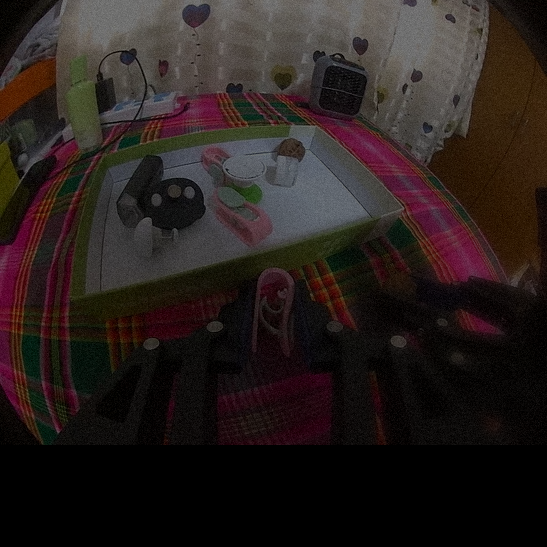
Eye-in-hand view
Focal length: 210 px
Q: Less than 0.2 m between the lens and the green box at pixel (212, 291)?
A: yes
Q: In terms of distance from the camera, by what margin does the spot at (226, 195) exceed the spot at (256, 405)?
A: about 0.061 m
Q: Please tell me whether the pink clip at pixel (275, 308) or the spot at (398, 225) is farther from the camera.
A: the spot at (398, 225)
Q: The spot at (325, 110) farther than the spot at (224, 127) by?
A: about 0.091 m
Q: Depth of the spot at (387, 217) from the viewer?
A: about 0.147 m
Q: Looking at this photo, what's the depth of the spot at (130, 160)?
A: about 0.161 m
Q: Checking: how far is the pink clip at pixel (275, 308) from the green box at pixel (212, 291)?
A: about 0.038 m
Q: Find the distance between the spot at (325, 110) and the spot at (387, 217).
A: about 0.315 m
